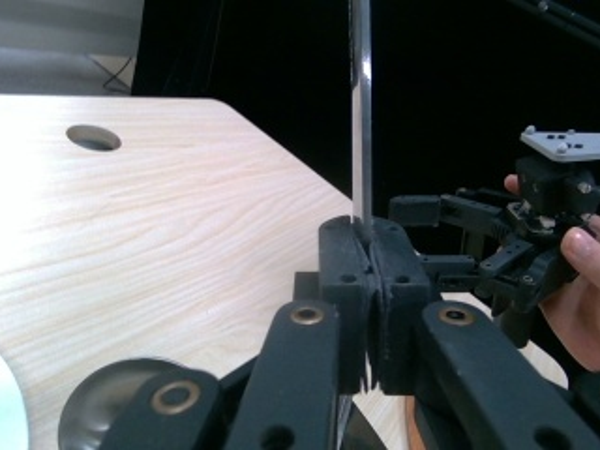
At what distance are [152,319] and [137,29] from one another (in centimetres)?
164.7

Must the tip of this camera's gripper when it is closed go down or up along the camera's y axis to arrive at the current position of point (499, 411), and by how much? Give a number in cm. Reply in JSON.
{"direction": "down", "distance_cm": 1.7}

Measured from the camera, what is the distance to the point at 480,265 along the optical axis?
9.16 inches

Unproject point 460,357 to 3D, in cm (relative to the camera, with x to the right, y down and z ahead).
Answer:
(2.4, 2.0, 6.0)

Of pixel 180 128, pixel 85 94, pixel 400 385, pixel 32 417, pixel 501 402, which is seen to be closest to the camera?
pixel 501 402

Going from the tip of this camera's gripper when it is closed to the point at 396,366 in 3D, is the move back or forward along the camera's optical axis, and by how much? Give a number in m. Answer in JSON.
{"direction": "back", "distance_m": 0.032}

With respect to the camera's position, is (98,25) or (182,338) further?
(98,25)

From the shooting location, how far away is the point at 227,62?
137.0cm

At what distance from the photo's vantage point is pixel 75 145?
388 mm

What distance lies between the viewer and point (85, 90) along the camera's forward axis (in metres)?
1.67

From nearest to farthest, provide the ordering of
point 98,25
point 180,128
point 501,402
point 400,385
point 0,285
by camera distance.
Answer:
point 501,402 < point 400,385 < point 0,285 < point 180,128 < point 98,25

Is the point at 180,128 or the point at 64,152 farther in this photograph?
the point at 180,128

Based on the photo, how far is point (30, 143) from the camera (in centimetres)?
36.4

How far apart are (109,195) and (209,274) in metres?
0.11

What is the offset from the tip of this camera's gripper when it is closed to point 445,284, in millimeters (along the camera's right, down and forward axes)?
(71, 28, 125)

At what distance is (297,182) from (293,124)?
0.86m

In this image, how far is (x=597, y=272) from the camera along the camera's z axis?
221mm

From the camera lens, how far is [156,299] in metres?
0.29

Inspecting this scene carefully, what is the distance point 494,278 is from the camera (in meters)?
0.23

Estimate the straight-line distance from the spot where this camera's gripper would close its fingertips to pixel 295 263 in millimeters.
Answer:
274

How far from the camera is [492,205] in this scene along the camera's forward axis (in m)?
0.30

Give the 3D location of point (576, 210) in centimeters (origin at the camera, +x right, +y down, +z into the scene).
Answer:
(16.8, -0.9, 23.7)

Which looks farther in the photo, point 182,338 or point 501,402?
point 182,338

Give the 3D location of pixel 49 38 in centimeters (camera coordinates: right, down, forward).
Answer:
(-83.2, -62.2, 137.7)

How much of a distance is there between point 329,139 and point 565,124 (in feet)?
2.10

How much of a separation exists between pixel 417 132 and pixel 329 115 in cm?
28.4

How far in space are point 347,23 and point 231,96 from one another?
49.9 centimetres
